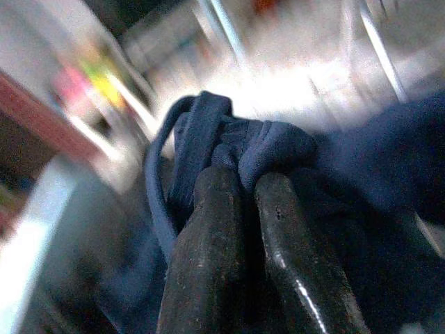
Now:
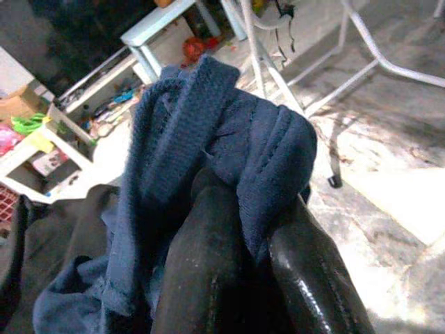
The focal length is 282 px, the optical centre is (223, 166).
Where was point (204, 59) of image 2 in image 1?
moved
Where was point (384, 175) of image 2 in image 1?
out of view
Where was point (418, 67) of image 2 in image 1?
out of view
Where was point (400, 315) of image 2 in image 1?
out of view
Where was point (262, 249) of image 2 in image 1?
on the gripper
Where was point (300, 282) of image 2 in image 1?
on the gripper
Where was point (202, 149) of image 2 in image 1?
moved
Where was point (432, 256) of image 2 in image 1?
out of view
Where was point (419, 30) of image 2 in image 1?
out of view
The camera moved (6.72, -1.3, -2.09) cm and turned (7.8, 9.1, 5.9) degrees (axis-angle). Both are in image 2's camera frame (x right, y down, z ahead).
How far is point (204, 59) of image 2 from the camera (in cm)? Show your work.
Same point in image 1: it moved, so can't triangulate
Depth ≈ 7.5 cm
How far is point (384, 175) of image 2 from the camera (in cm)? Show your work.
Same point in image 1: out of view, so can't triangulate
Depth ≈ 81.4 cm
